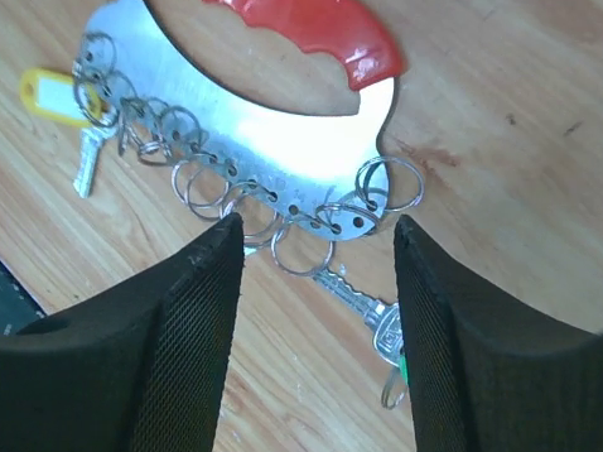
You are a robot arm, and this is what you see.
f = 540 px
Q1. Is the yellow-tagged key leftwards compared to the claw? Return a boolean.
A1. true

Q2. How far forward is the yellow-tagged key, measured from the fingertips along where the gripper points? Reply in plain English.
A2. 10.2 cm more.

